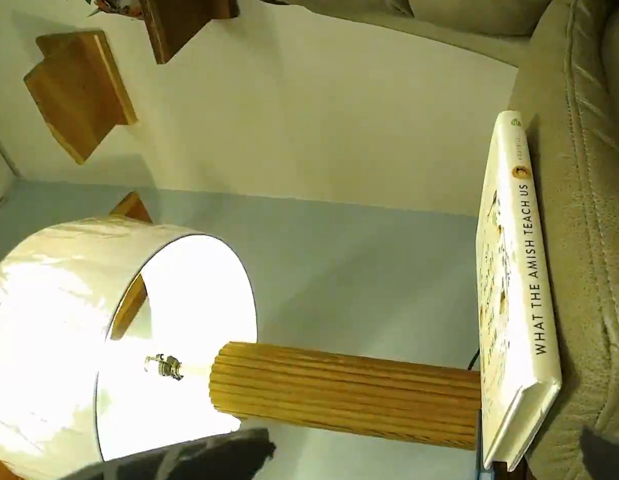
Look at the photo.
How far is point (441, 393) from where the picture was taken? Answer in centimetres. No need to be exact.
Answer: approx. 67cm
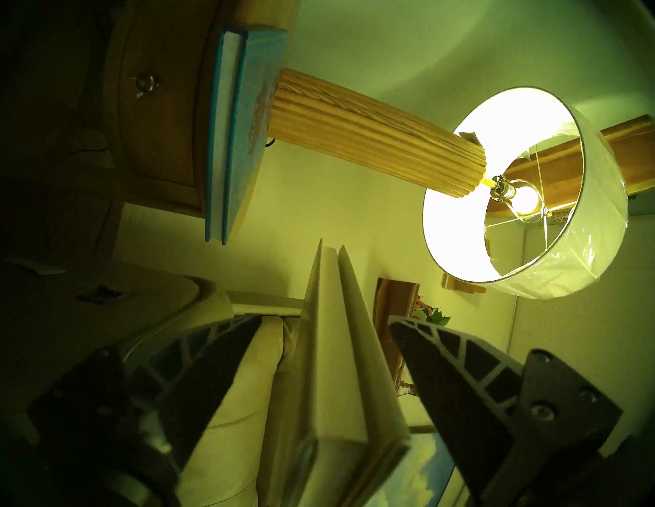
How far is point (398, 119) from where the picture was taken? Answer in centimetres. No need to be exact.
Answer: approx. 41cm
